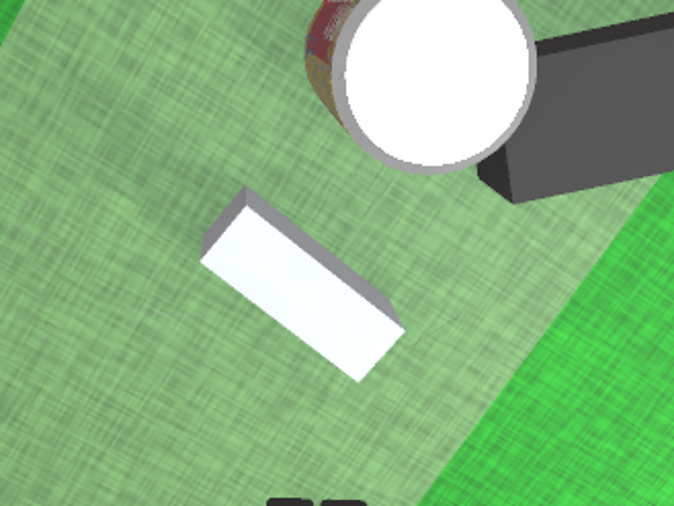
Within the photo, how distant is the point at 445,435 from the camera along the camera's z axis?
457mm

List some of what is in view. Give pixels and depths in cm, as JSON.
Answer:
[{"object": "block", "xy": [300, 283], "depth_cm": 38.1}, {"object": "can", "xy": [423, 66], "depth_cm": 28.3}]

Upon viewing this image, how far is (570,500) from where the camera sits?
47.9cm

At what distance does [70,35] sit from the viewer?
15.09 inches

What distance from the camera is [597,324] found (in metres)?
0.45

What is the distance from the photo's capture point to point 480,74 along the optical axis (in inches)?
11.25

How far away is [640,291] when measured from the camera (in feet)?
1.48
